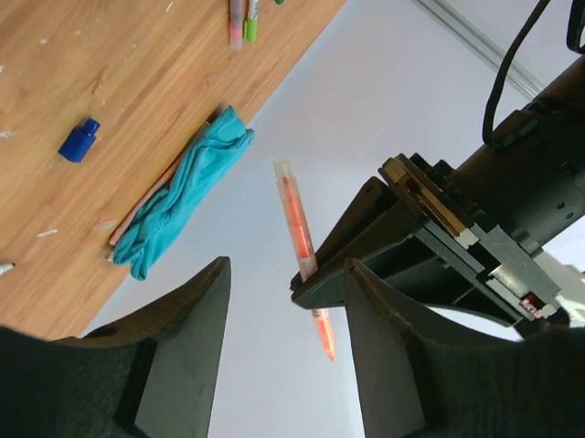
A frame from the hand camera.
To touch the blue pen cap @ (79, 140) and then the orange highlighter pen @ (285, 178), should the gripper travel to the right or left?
Right
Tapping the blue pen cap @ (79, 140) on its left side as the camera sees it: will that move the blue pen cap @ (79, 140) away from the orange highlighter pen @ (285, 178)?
No
